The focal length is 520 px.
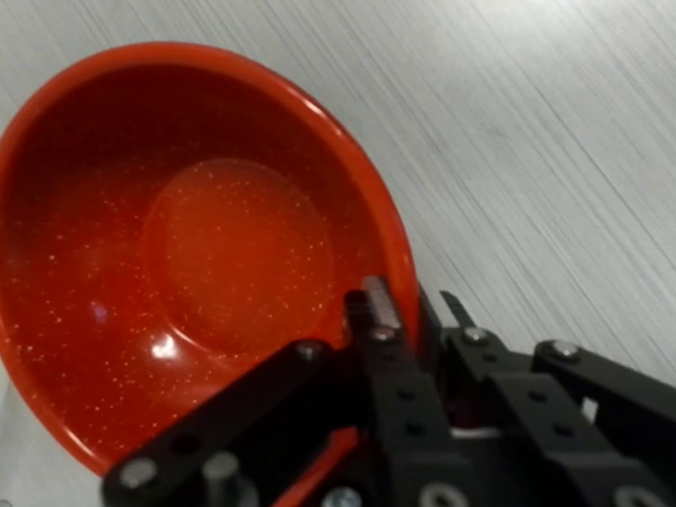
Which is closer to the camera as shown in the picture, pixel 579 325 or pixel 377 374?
pixel 377 374

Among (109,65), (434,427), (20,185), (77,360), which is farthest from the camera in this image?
(77,360)

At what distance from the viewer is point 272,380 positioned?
10.7 centimetres

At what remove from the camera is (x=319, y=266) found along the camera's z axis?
20.8cm

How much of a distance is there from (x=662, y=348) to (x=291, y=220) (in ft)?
0.47

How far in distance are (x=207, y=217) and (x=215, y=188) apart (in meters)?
0.01

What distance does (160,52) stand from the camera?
0.15 meters

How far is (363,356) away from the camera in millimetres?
120

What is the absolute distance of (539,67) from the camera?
0.632 ft

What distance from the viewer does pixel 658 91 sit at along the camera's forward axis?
183mm

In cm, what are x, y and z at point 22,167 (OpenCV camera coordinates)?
(-11.3, -3.1, 17.8)

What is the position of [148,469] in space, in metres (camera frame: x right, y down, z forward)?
(-0.031, 0.035, 0.082)

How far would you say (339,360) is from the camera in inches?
4.86

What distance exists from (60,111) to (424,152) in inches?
5.26

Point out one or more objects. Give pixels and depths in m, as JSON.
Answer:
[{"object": "small glossy red bowl", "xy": [236, 239], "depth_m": 0.216}]

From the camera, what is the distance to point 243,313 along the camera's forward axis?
0.22 m

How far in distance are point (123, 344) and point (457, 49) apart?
7.12 inches

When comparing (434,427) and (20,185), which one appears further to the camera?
(20,185)
